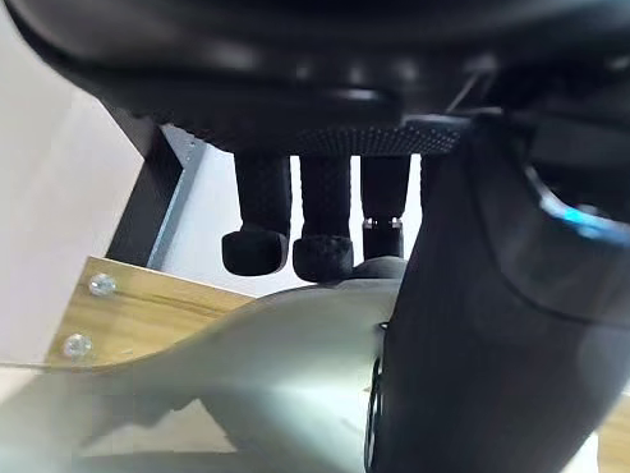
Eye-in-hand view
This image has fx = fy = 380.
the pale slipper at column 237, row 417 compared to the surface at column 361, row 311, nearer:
the surface at column 361, row 311
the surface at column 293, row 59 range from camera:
4.8 cm
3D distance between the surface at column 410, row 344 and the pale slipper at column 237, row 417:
11.2 cm
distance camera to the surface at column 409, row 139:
6.9 cm
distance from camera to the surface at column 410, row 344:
6.0 cm
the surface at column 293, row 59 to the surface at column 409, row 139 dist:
3.0 cm
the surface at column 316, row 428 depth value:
14.7 cm
